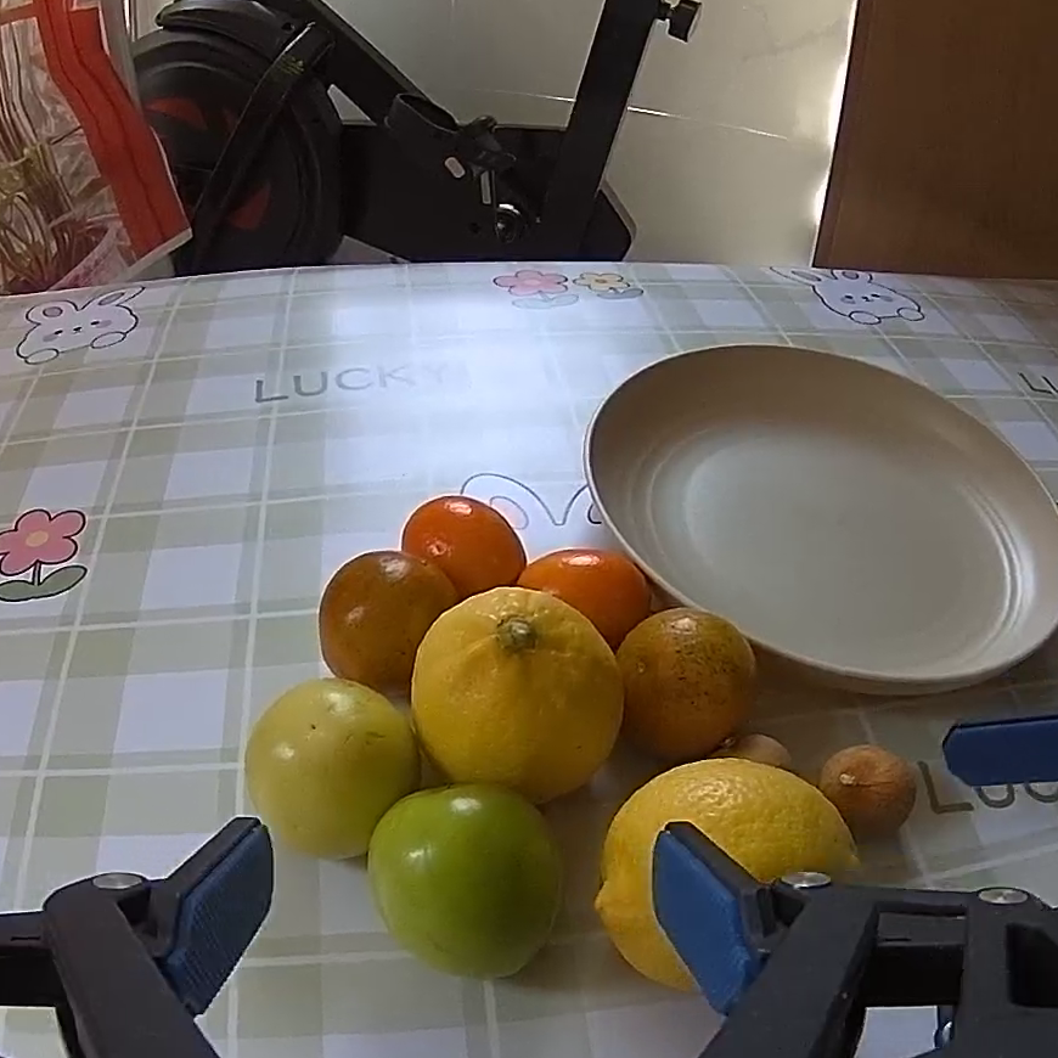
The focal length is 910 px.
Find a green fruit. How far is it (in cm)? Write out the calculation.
Location: (465, 879)
Edge pixels: (369, 881), (562, 881)
Size in pixels = 562 - 369 = 193 px
Actual size ≈ 4.4 cm
Distance = focal length × actual size / size in pixels = 910 × 4.4 / 193 = 20.7 cm
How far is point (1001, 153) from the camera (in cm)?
53.8
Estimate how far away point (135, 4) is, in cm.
117.8
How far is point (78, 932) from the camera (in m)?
0.09
